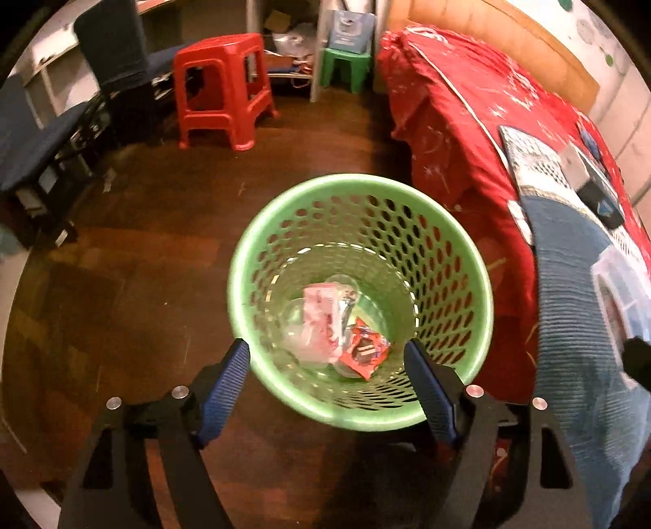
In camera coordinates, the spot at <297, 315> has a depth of 401 mm.
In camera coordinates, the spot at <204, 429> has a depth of 59 mm.
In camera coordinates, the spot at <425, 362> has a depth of 90 mm.
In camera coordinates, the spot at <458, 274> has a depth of 272 mm.
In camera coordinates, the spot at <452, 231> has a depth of 264 mm.
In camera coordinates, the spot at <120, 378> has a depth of 467 mm.
